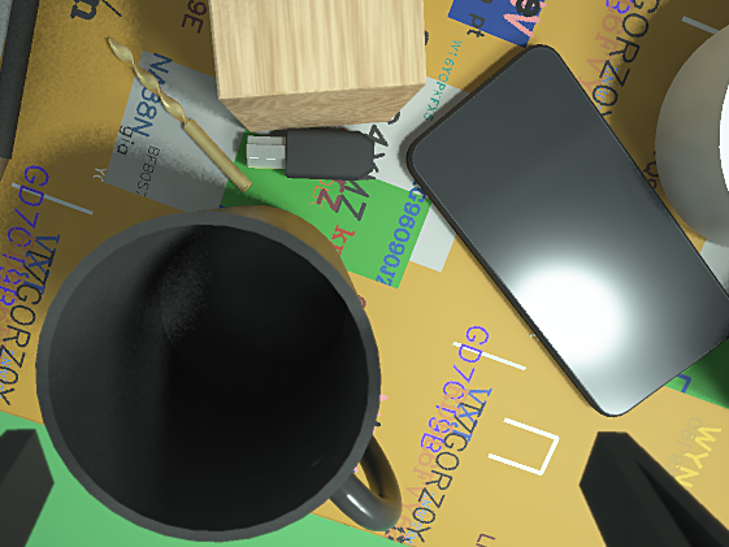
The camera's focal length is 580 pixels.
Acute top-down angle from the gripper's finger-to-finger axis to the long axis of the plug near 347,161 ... 2 degrees
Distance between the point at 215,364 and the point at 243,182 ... 7.6 cm
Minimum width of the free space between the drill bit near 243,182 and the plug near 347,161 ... 0.3 cm
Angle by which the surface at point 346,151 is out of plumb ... 90 degrees
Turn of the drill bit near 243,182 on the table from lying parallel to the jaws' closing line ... 47 degrees
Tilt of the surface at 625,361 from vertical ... 90 degrees
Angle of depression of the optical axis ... 81 degrees
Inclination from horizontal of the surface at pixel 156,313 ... 88 degrees
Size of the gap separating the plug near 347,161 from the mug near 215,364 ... 1.3 cm
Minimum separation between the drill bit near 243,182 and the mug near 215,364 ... 0.5 cm
